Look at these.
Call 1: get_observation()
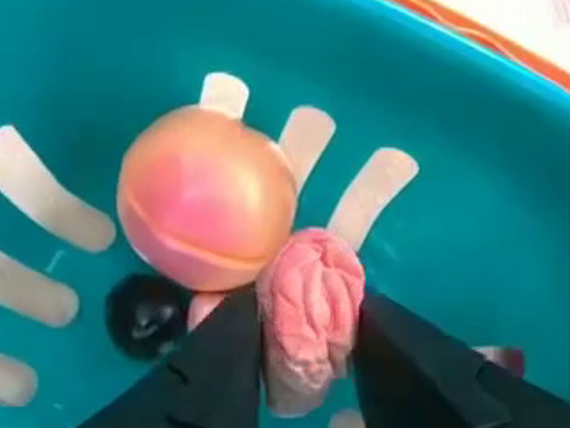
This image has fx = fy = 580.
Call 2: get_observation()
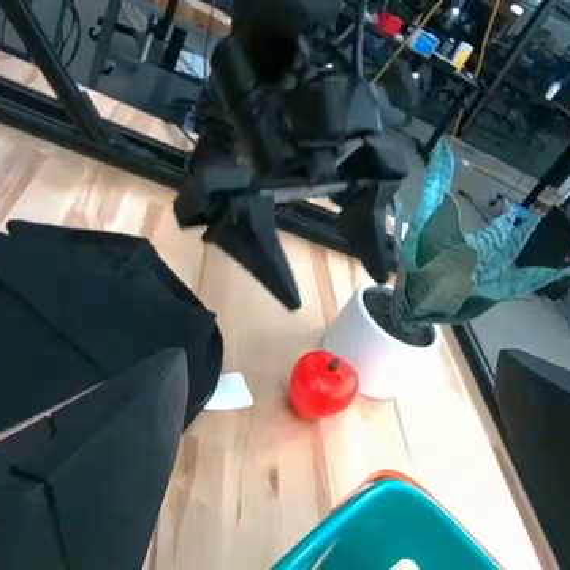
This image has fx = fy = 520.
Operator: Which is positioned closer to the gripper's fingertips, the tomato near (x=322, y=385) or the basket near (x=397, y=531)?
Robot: basket
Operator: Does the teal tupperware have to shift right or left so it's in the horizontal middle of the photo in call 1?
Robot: right
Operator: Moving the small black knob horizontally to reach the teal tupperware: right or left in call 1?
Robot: left
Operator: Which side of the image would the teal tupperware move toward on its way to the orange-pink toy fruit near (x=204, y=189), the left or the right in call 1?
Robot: right
